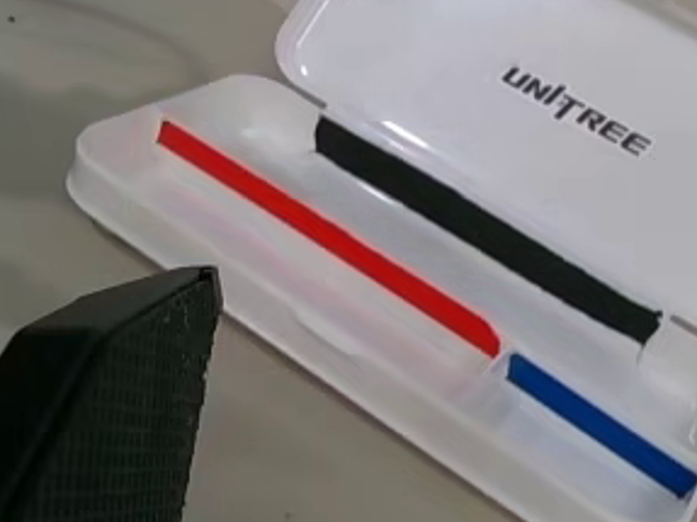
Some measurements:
Could you figure out which of the point at <535, 236> and the point at <516, 435> is farther away? Answer in a sentence. Answer: That would be the point at <535, 236>.
I want to know how far the point at <341, 217> is from the camera. Tell me briefly. Answer: Approximately 30.9 cm.
I want to know how far the point at <676, 292> is from the camera. Answer in a sentence. Answer: The camera is 29.2 cm from the point at <676, 292>.
